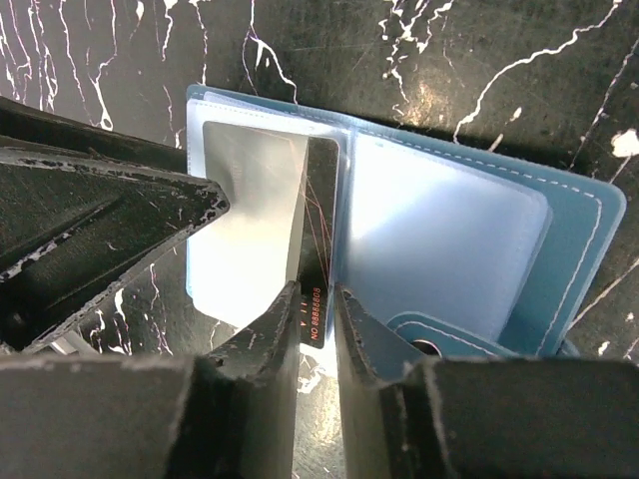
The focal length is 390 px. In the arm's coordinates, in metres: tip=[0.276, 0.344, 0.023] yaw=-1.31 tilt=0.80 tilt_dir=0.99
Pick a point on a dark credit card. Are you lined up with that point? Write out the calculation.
Dark credit card: at (323, 190)
Spot straight below the gripper: (318, 294)
Error right in the image ~ 0.006 m
Error up in the image ~ 0.041 m
Image right, in the arm's axes = (cos(yaw), sin(yaw)) = (cos(-1.31), sin(-1.31)) = (0.258, -0.966)
Image up, in the arm's axes = (-sin(yaw), cos(yaw)) = (0.966, 0.258)
Move = error right * image right + error up * image up = 0.006 * (0.258, -0.966) + 0.041 * (0.966, 0.258) = (0.041, 0.005) m
New position = tip + move = (0.276, 0.344) + (0.041, 0.005) = (0.317, 0.349) m
Length of the move = sqrt(0.041**2 + 0.005**2) = 0.041 m
Lined up (within 0.02 m)? 0.041 >= 0.02, so no
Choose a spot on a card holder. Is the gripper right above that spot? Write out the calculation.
Card holder: at (579, 239)
Spot straight below the gripper: (318, 294)
Error right in the image ~ 0.079 m
Error up in the image ~ 0.034 m
Image right, in the arm's axes = (cos(yaw), sin(yaw)) = (cos(-1.31), sin(-1.31)) = (0.258, -0.966)
Image up, in the arm's axes = (-sin(yaw), cos(yaw)) = (0.966, 0.258)
Move = error right * image right + error up * image up = 0.079 * (0.258, -0.966) + 0.034 * (0.966, 0.258) = (0.053, -0.068) m
New position = tip + move = (0.276, 0.344) + (0.053, -0.068) = (0.329, 0.276) m
Length of the move = sqrt(0.053**2 + (-0.068)**2) = 0.086 m
Lined up (within 0.02 m)? 0.086 >= 0.02, so no
